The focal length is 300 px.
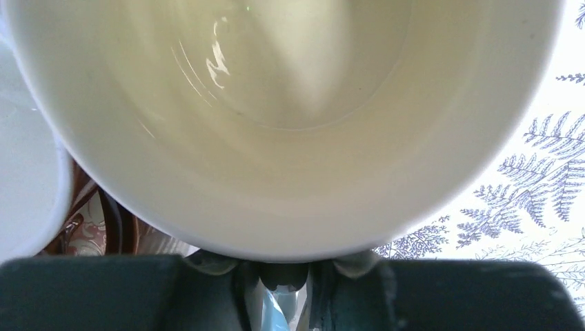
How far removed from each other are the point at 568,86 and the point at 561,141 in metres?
0.030

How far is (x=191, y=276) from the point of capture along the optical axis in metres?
0.039

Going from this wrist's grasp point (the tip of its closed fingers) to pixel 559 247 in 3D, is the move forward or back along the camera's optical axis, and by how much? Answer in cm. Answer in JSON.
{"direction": "forward", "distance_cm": 4.2}

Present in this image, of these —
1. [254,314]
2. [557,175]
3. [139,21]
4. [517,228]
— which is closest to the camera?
[254,314]

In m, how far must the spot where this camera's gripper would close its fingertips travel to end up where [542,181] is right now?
0.144

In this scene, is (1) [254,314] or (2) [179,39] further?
(2) [179,39]

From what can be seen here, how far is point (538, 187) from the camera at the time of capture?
168mm

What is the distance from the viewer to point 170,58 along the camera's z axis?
10.9 cm

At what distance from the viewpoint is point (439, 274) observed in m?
0.033

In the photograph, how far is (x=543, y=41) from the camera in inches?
2.59

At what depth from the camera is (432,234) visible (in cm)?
18.7

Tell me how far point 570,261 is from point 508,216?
0.066 metres

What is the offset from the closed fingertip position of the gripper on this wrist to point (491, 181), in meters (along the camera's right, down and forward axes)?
(0.114, -0.012, 0.017)

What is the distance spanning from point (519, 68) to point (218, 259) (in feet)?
0.278

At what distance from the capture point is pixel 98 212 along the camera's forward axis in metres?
0.126

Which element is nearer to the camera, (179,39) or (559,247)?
(179,39)

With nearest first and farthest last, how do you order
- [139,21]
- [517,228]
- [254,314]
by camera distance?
1. [254,314]
2. [139,21]
3. [517,228]

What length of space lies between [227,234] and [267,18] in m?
0.094

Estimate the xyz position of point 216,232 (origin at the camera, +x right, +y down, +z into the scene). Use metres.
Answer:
(-0.020, 0.017, 0.078)

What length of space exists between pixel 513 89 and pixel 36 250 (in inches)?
5.28

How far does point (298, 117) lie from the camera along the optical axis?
0.138 meters

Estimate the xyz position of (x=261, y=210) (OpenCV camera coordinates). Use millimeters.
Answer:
(-10, 13, 89)

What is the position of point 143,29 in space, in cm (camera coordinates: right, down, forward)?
(-5.0, -4.6, 9.8)

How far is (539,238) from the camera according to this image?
7.40 inches

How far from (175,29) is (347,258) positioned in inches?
3.99

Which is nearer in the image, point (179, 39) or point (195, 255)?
point (195, 255)

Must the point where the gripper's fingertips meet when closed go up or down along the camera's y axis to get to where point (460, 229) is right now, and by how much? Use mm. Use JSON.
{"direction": "down", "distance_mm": 20}
